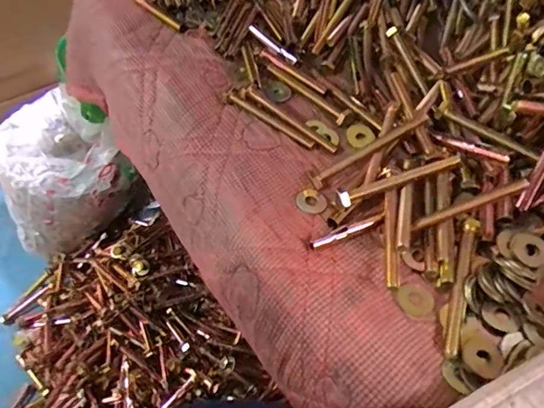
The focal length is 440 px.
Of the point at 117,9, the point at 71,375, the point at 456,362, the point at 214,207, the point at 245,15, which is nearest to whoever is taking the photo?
the point at 456,362

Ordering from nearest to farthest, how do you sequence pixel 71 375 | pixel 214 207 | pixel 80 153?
1. pixel 214 207
2. pixel 71 375
3. pixel 80 153

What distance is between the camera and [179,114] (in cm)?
42.4

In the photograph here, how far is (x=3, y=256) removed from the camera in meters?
0.927

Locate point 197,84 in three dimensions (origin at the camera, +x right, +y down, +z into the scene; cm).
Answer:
(-7.4, -11.7, 43.1)

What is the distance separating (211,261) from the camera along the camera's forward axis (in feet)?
1.224

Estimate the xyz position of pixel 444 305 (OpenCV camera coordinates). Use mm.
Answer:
(118, 69, 301)

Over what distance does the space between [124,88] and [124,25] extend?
68 mm

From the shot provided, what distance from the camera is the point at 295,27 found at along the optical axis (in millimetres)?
465

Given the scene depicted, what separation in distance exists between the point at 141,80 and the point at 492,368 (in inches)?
15.71

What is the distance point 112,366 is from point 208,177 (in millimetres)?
437

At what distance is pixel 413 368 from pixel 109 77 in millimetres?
435

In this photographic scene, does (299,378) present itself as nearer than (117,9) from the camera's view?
Yes

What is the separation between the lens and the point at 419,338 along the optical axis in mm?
283

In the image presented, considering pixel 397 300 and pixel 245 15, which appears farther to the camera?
pixel 245 15

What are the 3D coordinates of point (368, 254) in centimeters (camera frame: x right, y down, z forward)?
(7.1, 3.7, 32.2)

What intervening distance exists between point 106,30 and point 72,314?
0.488m

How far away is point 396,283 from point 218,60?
29.5 centimetres

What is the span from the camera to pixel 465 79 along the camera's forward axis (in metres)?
0.422

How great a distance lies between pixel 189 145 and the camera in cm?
40.2

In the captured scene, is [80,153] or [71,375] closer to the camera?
[71,375]

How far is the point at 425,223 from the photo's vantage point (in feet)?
1.046

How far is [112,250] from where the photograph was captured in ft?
2.543
